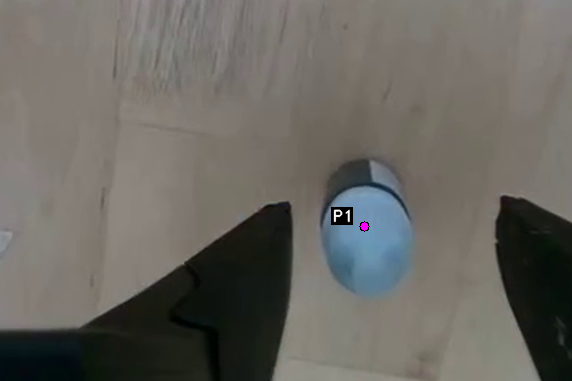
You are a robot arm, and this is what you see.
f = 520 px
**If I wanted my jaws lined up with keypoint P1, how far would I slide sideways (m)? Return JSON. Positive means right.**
{"right_m": -0.006}

